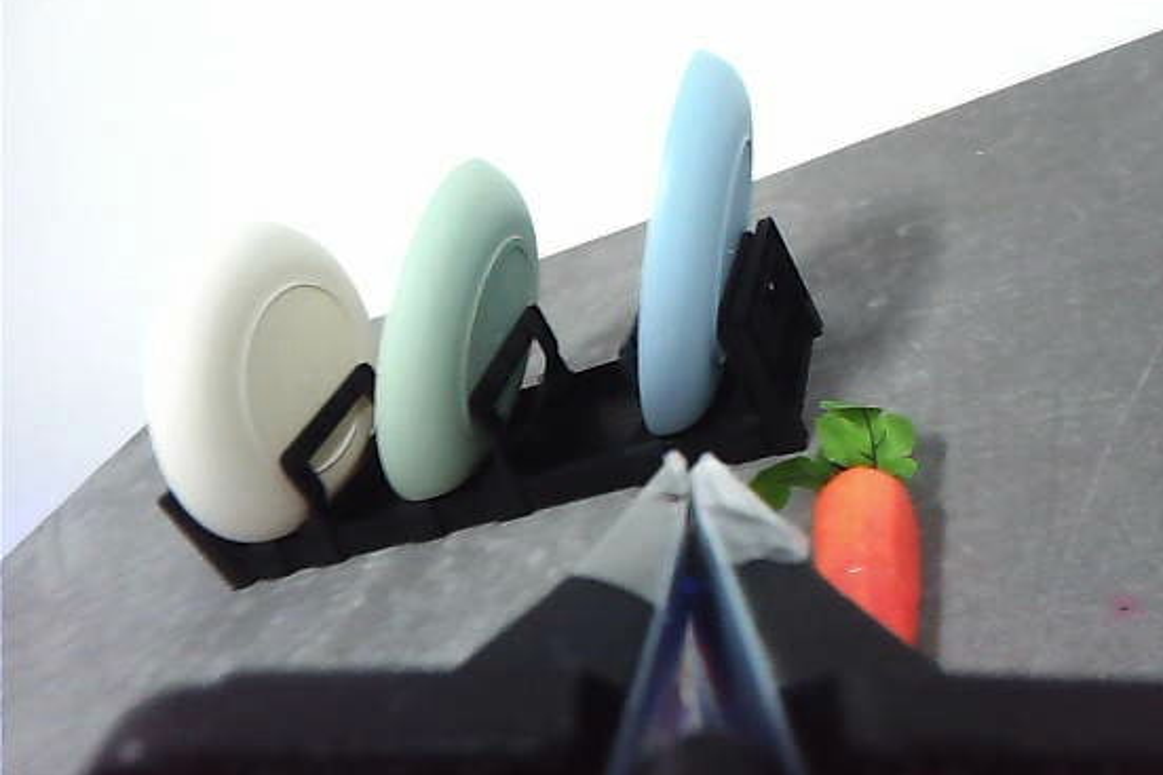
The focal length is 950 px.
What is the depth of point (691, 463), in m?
0.498
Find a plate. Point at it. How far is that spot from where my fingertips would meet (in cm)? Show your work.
Where the fingertips would meet: at (691, 486), depth ~ 13.4 cm
Plate: at (471, 265), depth ~ 47.3 cm
Ahead = object depth - fingertip depth = 47.3 - 13.4 = 33.9 cm
Right of the fingertips ~ -11.0 cm
Down from the fingertips ~ -4.5 cm
Straight-line distance = sqrt(ahead**2 + right**2 + down**2) = sqrt(33.9**2 + (-11.0)**2 + (-4.5)**2) = 35.9 cm
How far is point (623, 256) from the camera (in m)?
0.819
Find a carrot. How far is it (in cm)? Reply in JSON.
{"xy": [866, 526], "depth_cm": 36.0}
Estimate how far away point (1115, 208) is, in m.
0.536
